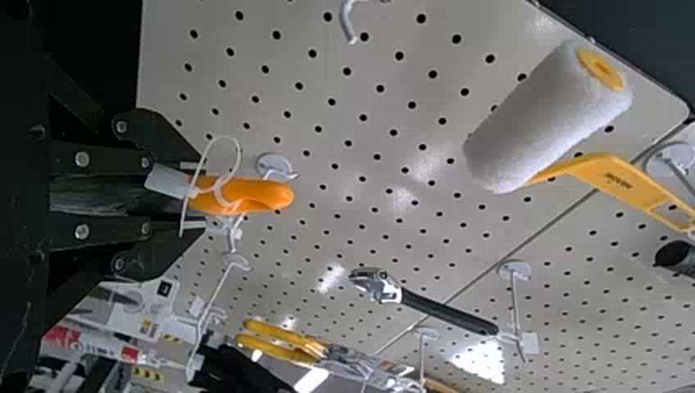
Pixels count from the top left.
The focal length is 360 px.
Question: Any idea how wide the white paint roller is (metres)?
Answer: ~0.039 meters

